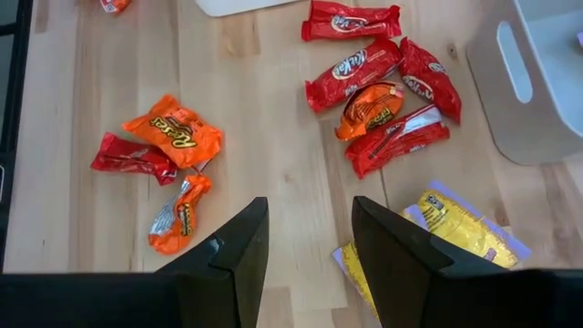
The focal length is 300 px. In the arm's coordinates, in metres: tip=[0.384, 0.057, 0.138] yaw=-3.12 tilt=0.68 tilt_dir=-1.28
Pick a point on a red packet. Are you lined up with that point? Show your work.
Red packet: pixel (341, 22)
Where the gripper would land, going straight down: (339, 233)
Offset right in the picture ≈ 0.011 m
Offset up in the picture ≈ 0.185 m
Picture right, in the arm's axes = (cos(yaw), sin(yaw)) = (cos(-3.12), sin(-3.12)) = (-1.000, -0.022)
Picture up, in the arm's axes = (-sin(yaw), cos(yaw)) = (0.022, -1.000)
Move = offset right × picture right + offset up × picture up = 0.011 × (-1.000, -0.022) + 0.185 × (0.022, -1.000) = (-0.007, -0.185) m
Goal = tip + move = (0.384, 0.057) + (-0.007, -0.185) = (0.377, -0.128) m
Length of the move = √((-0.007)² + (-0.185)²) = 0.185 m
Lined up (within 0.02 m)? 0.185 ≥ 0.02, so no
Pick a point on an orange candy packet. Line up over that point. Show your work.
Orange candy packet: pixel (375, 103)
Where the gripper would land, going straight down: (339, 233)
Offset right in the picture ≈ 0.035 m
Offset up in the picture ≈ 0.102 m
Picture right, in the arm's axes = (cos(yaw), sin(yaw)) = (cos(-3.12), sin(-3.12)) = (-1.000, -0.022)
Picture up, in the arm's axes = (-sin(yaw), cos(yaw)) = (0.022, -1.000)
Move = offset right × picture right + offset up × picture up = 0.035 × (-1.000, -0.022) + 0.102 × (0.022, -1.000) = (-0.033, -0.103) m
Goal = tip + move = (0.384, 0.057) + (-0.033, -0.103) = (0.351, -0.046) m
Length of the move = √((-0.033)² + (-0.103)²) = 0.108 m
Lined up before the move (within 0.02 m)? 0.108 ≥ 0.02, so no
